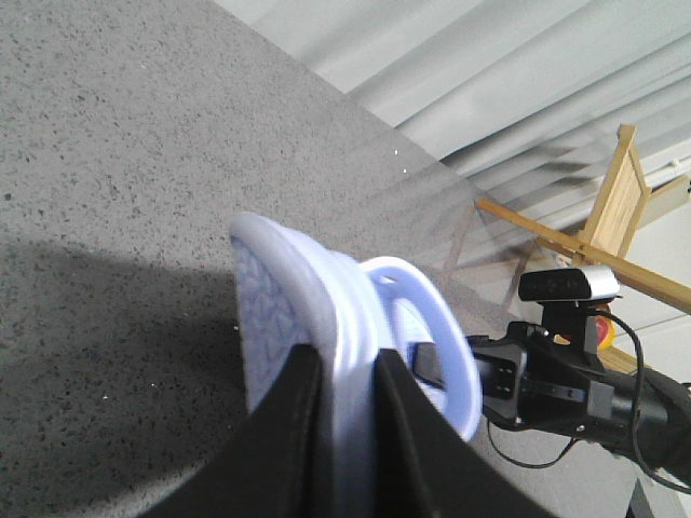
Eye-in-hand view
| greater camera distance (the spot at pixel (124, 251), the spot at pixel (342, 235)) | spot at pixel (342, 235) |
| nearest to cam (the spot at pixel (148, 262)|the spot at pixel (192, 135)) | spot at pixel (148, 262) |
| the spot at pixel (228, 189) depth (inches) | 14.3 |
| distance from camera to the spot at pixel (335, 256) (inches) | 5.5 |
